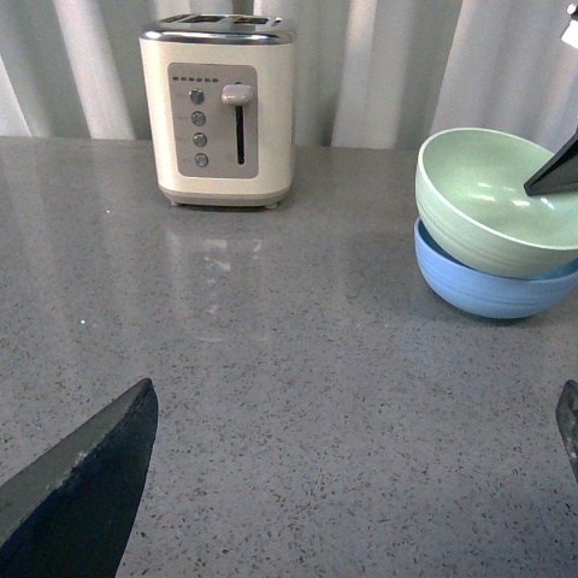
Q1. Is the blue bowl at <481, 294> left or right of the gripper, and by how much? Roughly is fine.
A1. Right 0.12 meters

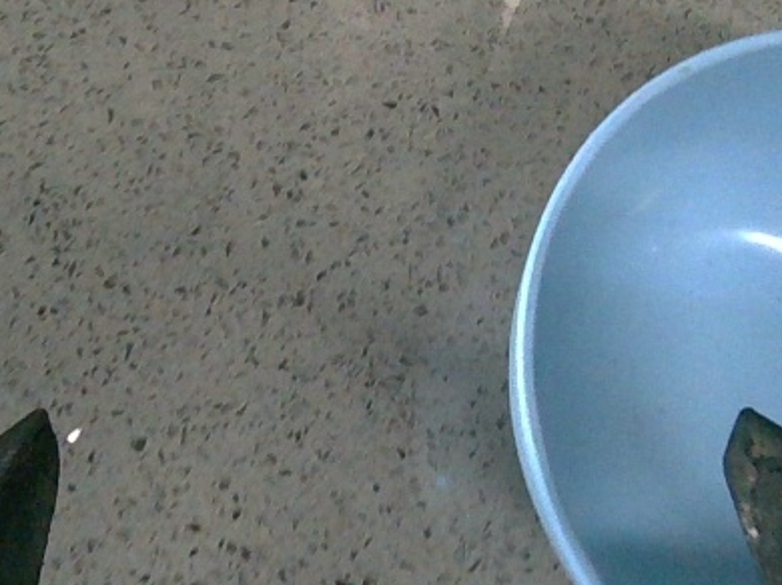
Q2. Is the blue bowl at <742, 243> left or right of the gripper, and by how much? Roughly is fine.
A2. Right 0.10 meters

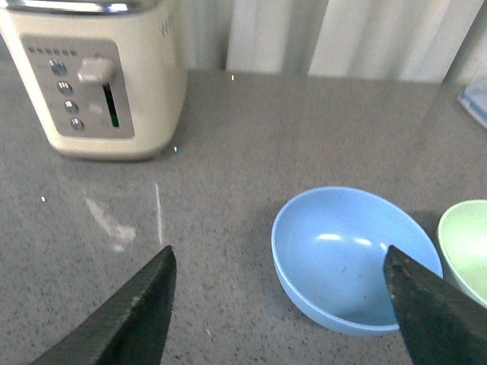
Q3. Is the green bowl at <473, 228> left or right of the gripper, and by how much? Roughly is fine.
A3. Right 0.22 meters

